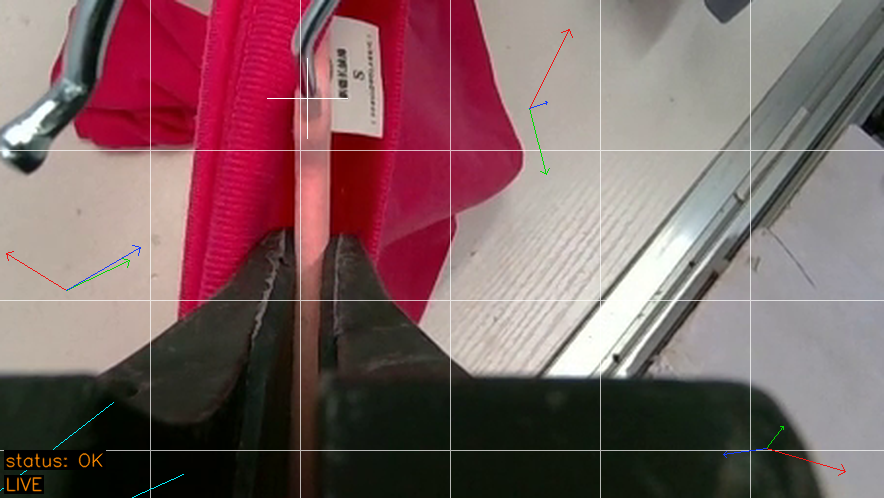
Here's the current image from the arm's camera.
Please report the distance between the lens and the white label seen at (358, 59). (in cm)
Approx. 15.1 centimeters

